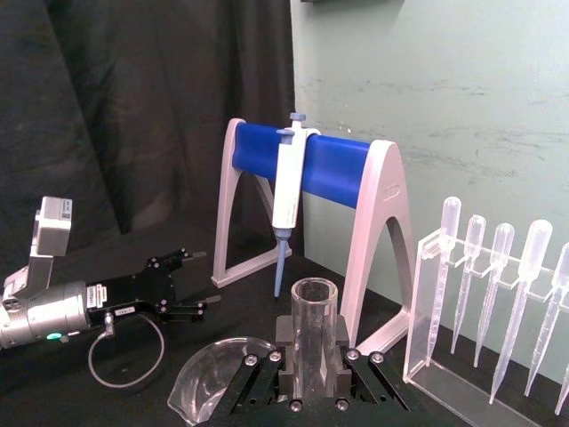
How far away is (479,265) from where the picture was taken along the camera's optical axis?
0.309 m

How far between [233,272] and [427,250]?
39.2cm

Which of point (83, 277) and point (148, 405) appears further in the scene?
point (83, 277)

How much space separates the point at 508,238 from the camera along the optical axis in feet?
0.931

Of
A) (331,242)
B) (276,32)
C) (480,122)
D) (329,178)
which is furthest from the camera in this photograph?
(331,242)

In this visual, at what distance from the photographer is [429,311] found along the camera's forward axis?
14.60 inches

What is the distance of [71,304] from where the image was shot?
15.12 inches

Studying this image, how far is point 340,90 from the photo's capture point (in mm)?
856

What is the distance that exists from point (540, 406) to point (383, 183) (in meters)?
0.299

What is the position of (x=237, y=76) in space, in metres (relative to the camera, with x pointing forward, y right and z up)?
(0.859, -0.114, 0.339)

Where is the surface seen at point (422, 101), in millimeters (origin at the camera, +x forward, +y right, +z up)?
(713, 284, 230)

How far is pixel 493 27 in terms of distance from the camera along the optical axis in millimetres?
582

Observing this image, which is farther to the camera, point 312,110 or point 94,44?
point 312,110

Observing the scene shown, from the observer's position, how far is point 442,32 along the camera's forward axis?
643 millimetres

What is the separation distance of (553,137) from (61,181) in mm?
918

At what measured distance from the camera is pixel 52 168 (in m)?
0.699

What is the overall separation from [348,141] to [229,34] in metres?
0.594

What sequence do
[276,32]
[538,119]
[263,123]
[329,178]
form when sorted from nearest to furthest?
[329,178], [538,119], [276,32], [263,123]

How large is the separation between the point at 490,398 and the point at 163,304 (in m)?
0.382

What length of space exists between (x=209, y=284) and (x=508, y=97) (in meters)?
0.616

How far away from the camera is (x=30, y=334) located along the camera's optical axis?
1.205 ft

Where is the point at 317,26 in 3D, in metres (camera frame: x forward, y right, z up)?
(0.840, 0.081, 0.453)

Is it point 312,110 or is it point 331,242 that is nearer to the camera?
point 312,110
